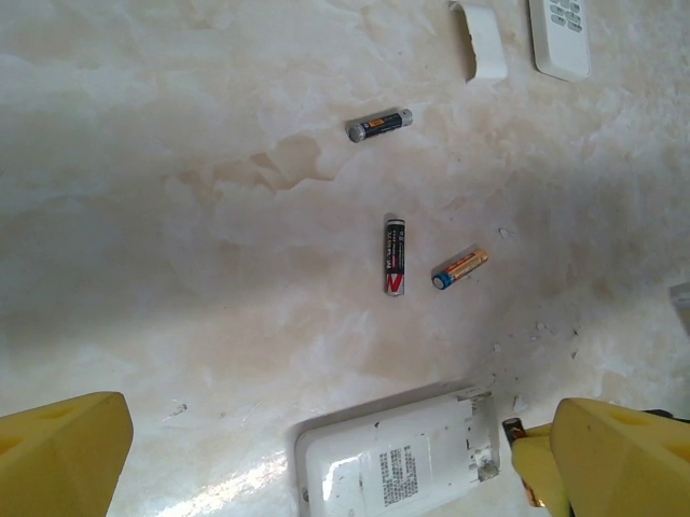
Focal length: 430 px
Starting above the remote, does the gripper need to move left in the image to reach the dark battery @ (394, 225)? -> yes
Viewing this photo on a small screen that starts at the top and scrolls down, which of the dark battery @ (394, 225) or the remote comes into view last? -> the dark battery
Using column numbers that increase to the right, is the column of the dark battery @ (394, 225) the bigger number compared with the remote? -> no
